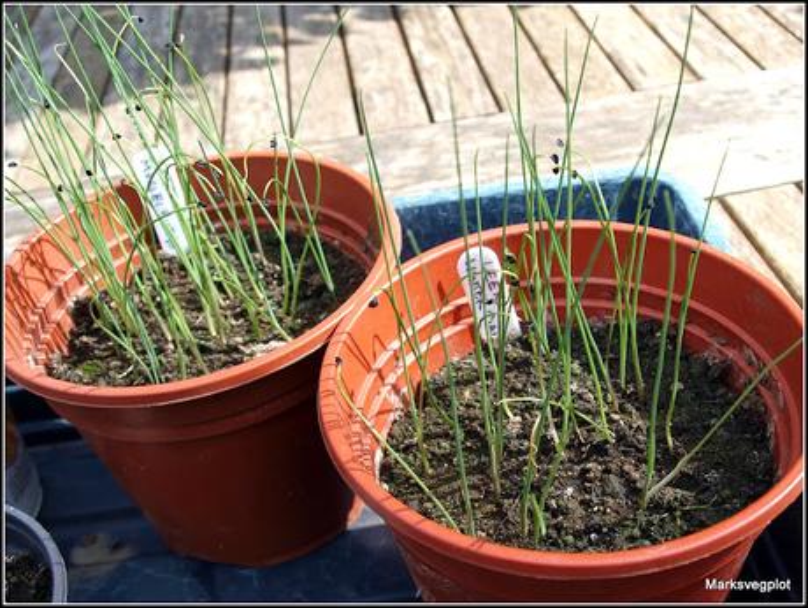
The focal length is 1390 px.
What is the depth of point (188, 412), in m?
0.488
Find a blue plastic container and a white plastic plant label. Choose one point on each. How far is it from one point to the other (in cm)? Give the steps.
Blue plastic container: at (613, 188), depth: about 56.9 cm
White plastic plant label: at (162, 195), depth: about 54.4 cm
Gap across the image: about 18.1 cm
Depth gap = 56.9 - 54.4 = 2.5 cm
Distance = sqrt(gap across the image^2 + depth gap^2) = sqrt(18.1^2 + 2.5^2) = 18.3 cm
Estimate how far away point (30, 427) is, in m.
0.628
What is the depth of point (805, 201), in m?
0.607
